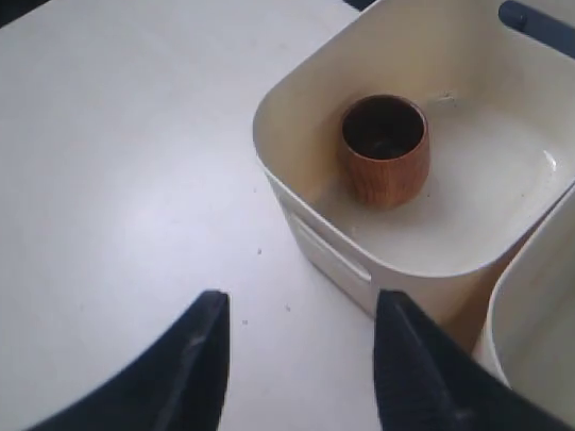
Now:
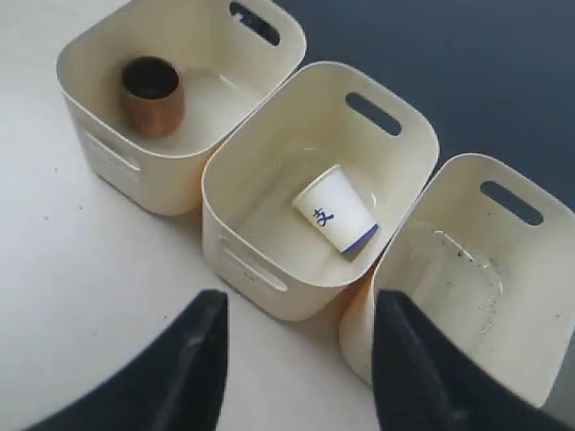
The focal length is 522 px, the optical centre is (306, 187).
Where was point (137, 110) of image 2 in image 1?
[367, 170]
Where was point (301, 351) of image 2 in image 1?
out of view
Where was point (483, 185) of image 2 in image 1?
out of view
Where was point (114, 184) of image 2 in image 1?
[334, 278]
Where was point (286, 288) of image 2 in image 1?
out of view
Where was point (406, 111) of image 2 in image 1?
out of view
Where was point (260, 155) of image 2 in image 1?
[564, 237]
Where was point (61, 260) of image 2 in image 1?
[265, 390]
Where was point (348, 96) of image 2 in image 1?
out of view
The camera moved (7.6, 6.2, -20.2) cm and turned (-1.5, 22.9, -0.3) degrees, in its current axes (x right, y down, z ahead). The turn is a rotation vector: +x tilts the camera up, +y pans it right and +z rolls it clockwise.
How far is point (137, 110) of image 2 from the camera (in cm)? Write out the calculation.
Same point in image 1: (367, 170)
Lens distortion: small
With the camera's turn undone = (367, 170) rotated by (1.5, -22.9, 0.3) degrees = (154, 155)
Parallax in y = 155 - 110 = 45 px
Pixels from centre = 155 - 187 = -32 px
Depth = (focal length * move down - pixels from centre * move ahead) / parallax = (522 * 6.2 - (-32) * (-20.2)) / 45 = (3236.4 - 646.4) / 45 = 2590 / 45 = 57.6 cm
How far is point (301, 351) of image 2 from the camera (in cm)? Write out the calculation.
Same point in image 1: out of view, so can't triangulate
Depth by eye ≈ 55.6 cm
